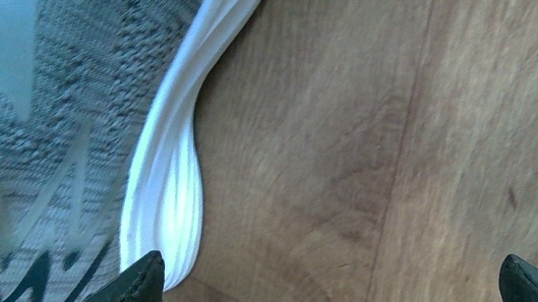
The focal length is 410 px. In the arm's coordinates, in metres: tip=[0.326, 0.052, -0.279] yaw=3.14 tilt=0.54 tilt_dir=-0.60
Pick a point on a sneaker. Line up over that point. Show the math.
Sneaker: at (103, 22)
Spot straight below the gripper: (387, 207)
Offset right in the image ~ -0.064 m
Offset up in the image ~ 0.059 m
Image right, in the arm's axes = (cos(yaw), sin(yaw)) = (cos(3.14), sin(3.14)) = (-1.000, 0.002)
Image up, in the arm's axes = (-sin(yaw), cos(yaw)) = (-0.002, -1.000)
Move = offset right * image right + offset up * image up = -0.064 * (-1.000, 0.002) + 0.059 * (-0.002, -1.000) = (0.064, -0.059) m
Target = tip + move = (0.326, 0.052) + (0.064, -0.059) = (0.390, -0.007) m
Length of the move = sqrt(0.064**2 + (-0.059)**2) = 0.087 m
Lined up before moving (within 0.02 m)? 0.087 >= 0.02, so no
